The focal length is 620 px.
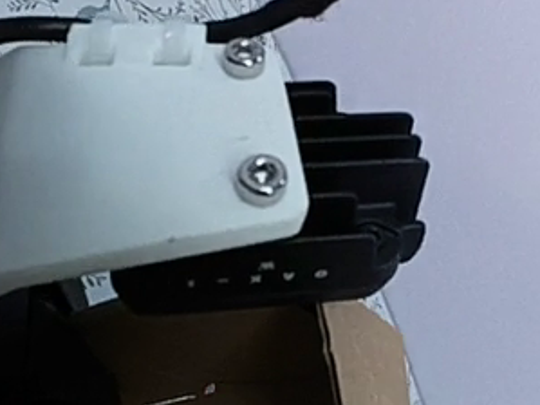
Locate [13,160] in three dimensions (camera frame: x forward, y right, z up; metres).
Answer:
(0.084, -0.037, 0.006)

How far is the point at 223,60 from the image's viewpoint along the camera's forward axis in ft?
0.312

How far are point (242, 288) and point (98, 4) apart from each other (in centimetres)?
37.3

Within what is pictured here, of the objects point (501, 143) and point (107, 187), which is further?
point (501, 143)

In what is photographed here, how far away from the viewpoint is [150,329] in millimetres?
142

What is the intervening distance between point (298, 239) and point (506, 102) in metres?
0.502

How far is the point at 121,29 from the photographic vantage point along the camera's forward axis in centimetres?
9.8

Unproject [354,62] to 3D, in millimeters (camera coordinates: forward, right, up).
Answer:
(593, 84, 137)

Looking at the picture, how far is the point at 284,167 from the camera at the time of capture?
0.083 m

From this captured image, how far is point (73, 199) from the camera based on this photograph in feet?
0.266

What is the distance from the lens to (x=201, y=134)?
0.288 feet

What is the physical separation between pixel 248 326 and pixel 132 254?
66 mm

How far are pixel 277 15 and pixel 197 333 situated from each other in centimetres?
7.7

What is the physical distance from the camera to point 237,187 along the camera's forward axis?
82mm

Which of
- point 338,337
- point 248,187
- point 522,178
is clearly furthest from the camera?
point 522,178

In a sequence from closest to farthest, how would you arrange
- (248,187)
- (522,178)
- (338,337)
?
(248,187)
(338,337)
(522,178)

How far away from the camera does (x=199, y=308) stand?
9.8cm

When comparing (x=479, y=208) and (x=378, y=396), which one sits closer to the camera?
(x=378, y=396)

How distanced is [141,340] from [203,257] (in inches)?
2.55

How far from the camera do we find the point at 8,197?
0.081 meters

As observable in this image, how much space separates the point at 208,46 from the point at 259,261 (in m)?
0.036

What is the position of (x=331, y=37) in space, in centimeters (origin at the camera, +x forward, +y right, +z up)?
(59.7, 6.3, 16.3)

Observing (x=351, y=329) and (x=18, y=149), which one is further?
(x=351, y=329)
